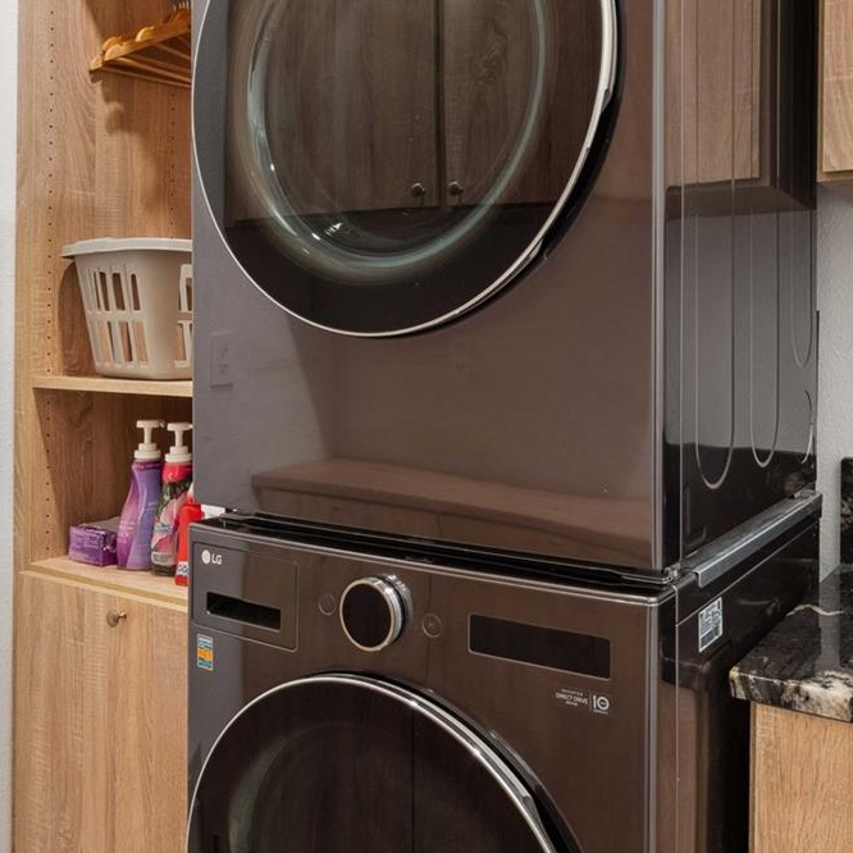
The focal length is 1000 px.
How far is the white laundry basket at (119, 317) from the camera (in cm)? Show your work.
Endpoints: (128, 237), (128, 378)
True span ≈ 26.4 cm
Span in the image = 378 − 237 = 141 px
Distance from the camera = focal length × true span / span in the image = 1000 × 26.4 / 141 = 187.2 cm
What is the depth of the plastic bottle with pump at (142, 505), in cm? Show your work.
Endpoints: (151, 420), (132, 571)
True span ≈ 29.5 cm
Span in the image = √((151 − 132)² + (571 − 420)²) = 152 px
Distance from the camera = focal length × true span / span in the image = 1000 × 29.5 / 152 = 194.1 cm
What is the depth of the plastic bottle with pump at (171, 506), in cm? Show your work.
Endpoints: (183, 422), (163, 573)
True span ≈ 28.8 cm
Span in the image = √((183 − 163)² + (573 − 422)²) = 152 px
Distance from the camera = focal length × true span / span in the image = 1000 × 28.8 / 152 = 189.5 cm
